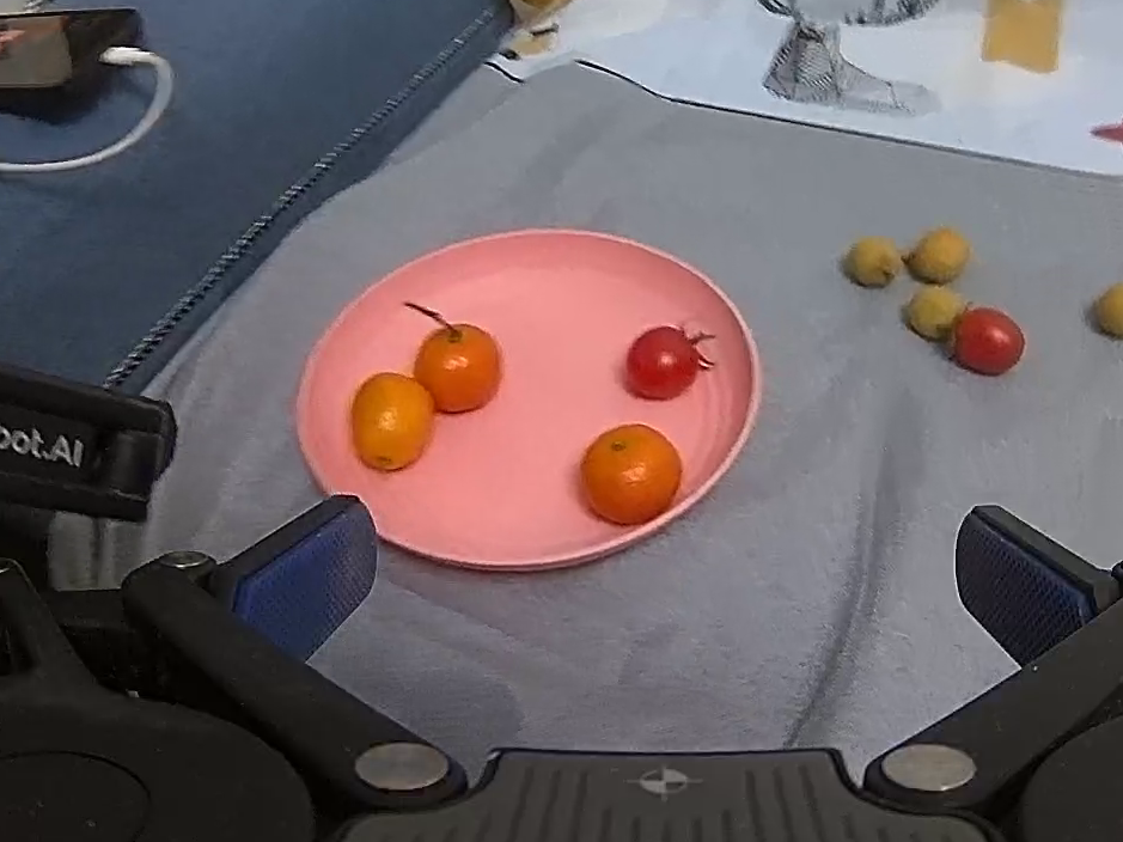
dist the pink plate at 493,498 to the blue cushion at 319,12? Reply in plain English. -> My estimate is 0.310 metres.
Quick one: is the pink plate at 493,498 under 0.35 metres wide? Answer yes or no. -> yes
I'm trying to tell which is farther from the camera, the pink plate at 493,498 or the blue cushion at 319,12. Reply in plain English. -> The more distant is the blue cushion.
